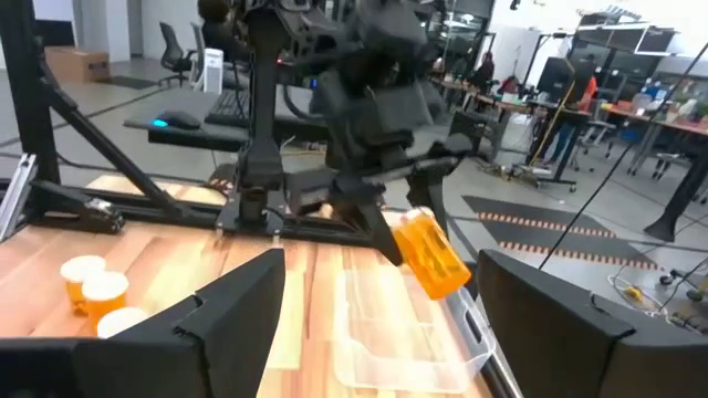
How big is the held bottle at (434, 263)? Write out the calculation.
Physical size ≈ 7.2 cm
Opposite edges: (403, 216), (452, 291)
Size in the image = √((452 - 403)² + (291 - 216)²) = 90 px
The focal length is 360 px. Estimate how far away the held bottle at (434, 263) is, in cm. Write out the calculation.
Distance from the camera = focal length × physical size / size in the image = 360 × 7.2 / 90 = 28.8 cm
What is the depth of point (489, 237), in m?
2.806
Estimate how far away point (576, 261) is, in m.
2.719
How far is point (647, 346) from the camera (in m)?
0.054
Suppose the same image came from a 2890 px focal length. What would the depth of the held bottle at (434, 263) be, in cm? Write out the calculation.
Distance from the camera = focal length × physical size / size in the image = 2890 × 7.2 / 90 = 231.2 cm
